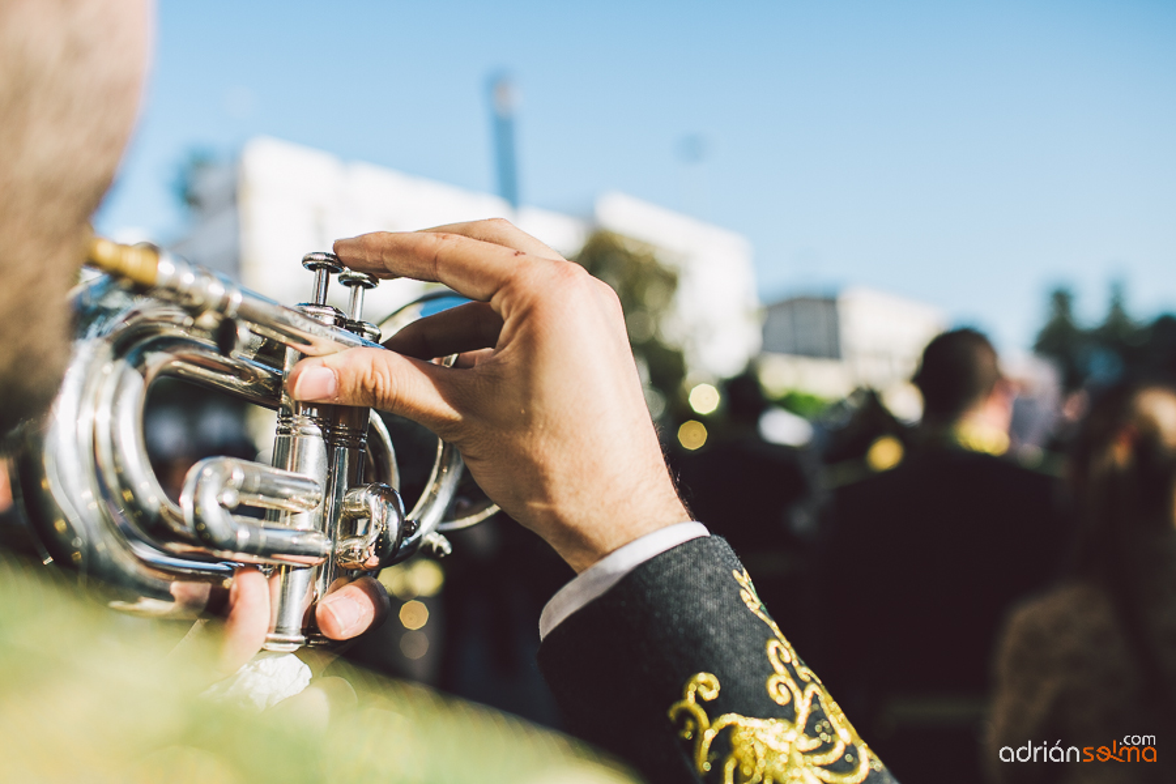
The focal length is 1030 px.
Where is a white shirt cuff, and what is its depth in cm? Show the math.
Pixel: (613, 571)
Opposite edges: (540, 618), (701, 523)
Size in pixels = √((701 - 540)² + (618 - 523)²) = 187 px
Real size ≈ 8.0 cm
Distance = focal length × real size / size in pixels = 1030 × 8.0 / 187 = 44.1 cm
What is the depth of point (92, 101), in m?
0.301
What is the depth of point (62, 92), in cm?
29.1
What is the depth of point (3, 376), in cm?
29.8
